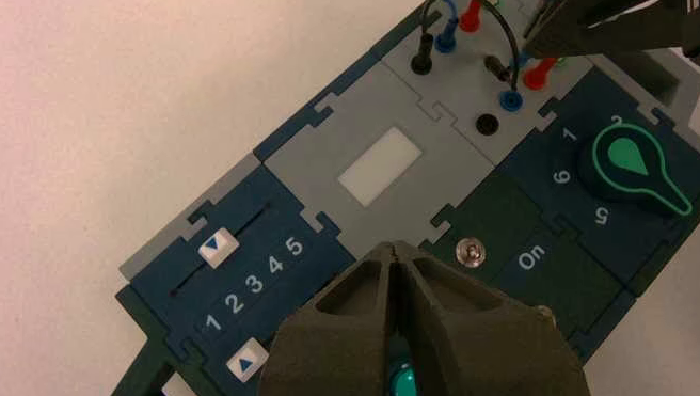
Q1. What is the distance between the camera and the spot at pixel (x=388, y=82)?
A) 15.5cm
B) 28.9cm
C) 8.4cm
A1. B)

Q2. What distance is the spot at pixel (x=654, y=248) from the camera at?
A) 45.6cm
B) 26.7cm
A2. B)

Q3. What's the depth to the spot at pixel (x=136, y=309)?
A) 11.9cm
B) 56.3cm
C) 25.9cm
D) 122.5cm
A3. C)

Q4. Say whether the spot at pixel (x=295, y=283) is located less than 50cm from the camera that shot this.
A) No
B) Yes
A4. B)

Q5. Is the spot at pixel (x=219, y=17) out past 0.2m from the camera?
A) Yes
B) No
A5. A)

